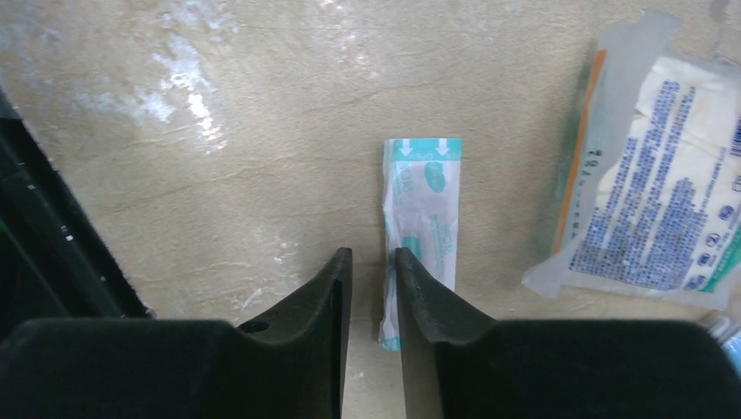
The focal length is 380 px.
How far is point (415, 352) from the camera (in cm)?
8.0
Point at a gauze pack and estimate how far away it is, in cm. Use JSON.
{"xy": [420, 159], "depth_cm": 13.8}
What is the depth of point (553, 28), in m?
0.14
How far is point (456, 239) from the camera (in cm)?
14.7
